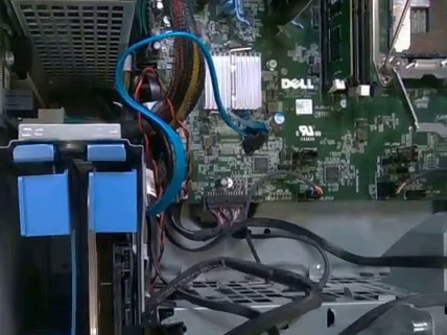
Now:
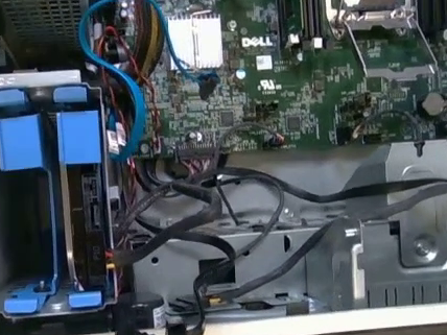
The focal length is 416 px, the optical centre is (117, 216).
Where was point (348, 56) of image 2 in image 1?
[393, 105]
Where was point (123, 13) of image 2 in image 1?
[157, 45]
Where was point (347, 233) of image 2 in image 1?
[415, 327]
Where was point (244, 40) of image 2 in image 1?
[284, 81]
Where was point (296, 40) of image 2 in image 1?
[341, 86]
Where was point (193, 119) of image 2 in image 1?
[225, 163]
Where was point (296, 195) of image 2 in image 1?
[332, 253]
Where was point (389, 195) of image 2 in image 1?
[445, 271]
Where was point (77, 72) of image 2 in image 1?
[117, 126]
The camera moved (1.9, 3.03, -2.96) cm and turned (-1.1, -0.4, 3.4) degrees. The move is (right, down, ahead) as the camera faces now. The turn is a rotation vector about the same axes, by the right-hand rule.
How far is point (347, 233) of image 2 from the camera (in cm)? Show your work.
Match in image 1: (415, 327)
Lens distortion: too large to triangulate
Estimated depth ≈ 21.7 cm
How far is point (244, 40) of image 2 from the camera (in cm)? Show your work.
Match in image 1: (284, 81)
Lens distortion: small
Corrected for the turn = (284, 81) rotated by (1.1, 0.4, -3.4) degrees = (280, 62)
Disparity in x = 280 - 244 = 36 px
Pixels from centre = 280 - 117 = 163 px
Depth = (focal length * move right - pixels from centre * move ahead) / disparity = (416 * 1.9 - 163 * (-2.96)) / 36 = (790.4 - (-482.48)) / 36 = 1272.88 / 36 = 35.4 cm
